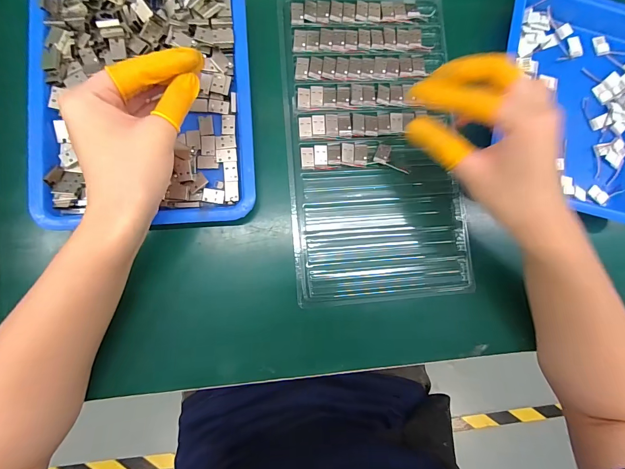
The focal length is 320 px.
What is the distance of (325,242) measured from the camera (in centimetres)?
29.1

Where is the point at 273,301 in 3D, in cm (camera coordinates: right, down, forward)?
(-3.4, 6.0, 28.6)

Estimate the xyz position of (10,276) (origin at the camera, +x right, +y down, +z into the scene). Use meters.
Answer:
(-0.261, 0.036, 0.282)

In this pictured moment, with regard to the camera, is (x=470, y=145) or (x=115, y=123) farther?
(x=470, y=145)

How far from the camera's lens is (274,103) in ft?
0.984

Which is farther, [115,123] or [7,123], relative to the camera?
[7,123]

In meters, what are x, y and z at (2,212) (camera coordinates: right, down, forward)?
(-0.266, -0.020, 0.279)

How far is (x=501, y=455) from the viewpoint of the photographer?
1.043 metres

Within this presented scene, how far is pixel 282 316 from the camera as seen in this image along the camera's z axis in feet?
0.932

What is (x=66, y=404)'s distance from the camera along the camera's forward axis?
0.821ft

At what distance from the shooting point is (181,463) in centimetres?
41.2

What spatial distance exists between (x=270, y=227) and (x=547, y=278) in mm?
231

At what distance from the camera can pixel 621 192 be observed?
1.011 feet

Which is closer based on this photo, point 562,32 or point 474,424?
point 562,32

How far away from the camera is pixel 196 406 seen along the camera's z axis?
430 mm

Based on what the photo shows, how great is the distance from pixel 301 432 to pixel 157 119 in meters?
0.349

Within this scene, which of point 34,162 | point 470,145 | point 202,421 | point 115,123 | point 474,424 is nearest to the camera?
point 115,123

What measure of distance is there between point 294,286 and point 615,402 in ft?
0.936

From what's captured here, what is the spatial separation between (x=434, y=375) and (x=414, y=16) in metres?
1.130

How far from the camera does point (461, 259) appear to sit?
29.5cm

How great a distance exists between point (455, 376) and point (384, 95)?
110.4 centimetres

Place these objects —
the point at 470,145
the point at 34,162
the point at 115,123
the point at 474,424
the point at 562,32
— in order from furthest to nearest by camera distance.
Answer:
the point at 474,424, the point at 562,32, the point at 34,162, the point at 470,145, the point at 115,123

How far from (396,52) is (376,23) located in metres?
0.033
